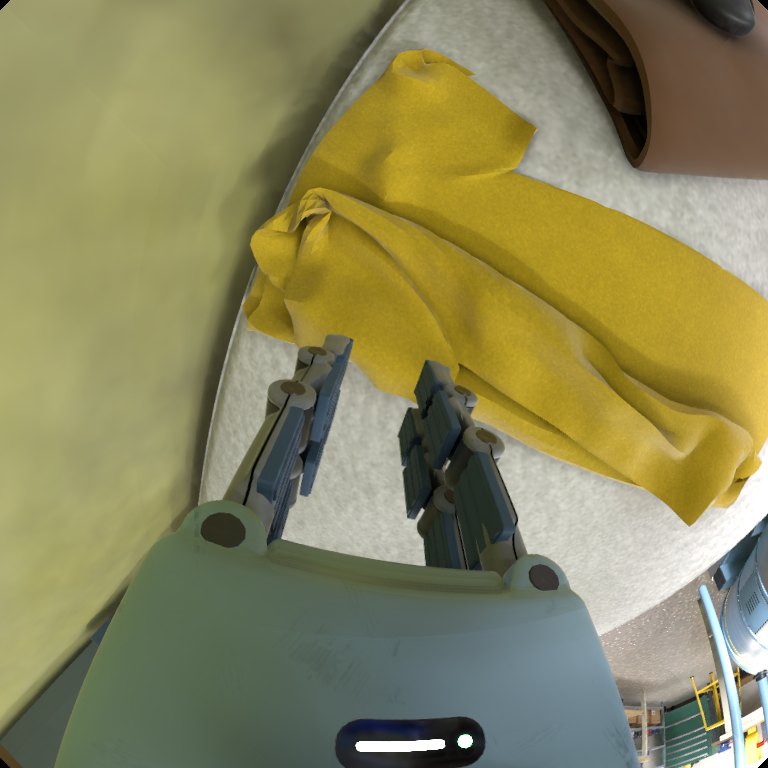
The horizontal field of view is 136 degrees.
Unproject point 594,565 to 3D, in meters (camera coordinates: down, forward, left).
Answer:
(0.265, 0.348, -0.307)

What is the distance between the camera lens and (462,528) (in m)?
0.09

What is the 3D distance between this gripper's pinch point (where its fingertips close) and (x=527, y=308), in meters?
0.16

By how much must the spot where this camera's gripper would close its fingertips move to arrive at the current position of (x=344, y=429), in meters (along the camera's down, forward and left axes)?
(0.042, 0.226, 0.043)

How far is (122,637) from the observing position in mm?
22

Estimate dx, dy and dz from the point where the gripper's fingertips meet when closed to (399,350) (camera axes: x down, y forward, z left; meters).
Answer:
(-0.040, 0.126, -0.017)

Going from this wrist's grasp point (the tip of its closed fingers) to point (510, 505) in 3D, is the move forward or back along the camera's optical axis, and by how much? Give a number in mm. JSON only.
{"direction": "back", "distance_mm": 74}

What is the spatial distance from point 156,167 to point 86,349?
0.21 m

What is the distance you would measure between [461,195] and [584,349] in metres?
0.17

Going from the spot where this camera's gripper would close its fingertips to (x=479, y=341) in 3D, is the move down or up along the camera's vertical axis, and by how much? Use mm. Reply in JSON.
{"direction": "up", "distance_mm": 48}

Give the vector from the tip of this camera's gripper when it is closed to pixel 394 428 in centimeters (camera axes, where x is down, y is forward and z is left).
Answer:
(3.7, 20.6, -1.5)

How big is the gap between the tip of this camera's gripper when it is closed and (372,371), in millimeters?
138

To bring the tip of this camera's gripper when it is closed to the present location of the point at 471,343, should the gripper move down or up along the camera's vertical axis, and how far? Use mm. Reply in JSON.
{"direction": "up", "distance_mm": 47}

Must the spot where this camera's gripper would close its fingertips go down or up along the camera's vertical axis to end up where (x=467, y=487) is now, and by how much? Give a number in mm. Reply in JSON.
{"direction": "down", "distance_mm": 19}

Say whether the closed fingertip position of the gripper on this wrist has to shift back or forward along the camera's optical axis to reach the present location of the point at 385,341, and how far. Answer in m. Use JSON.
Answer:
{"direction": "forward", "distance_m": 0.126}

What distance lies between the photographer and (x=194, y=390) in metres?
0.54

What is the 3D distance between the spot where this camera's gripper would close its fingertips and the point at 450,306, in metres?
0.16

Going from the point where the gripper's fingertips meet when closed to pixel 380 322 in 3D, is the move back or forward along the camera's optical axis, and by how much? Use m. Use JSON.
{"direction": "forward", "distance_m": 0.129}

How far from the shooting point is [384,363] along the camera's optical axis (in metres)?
0.28

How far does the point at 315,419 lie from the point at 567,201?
0.897 feet
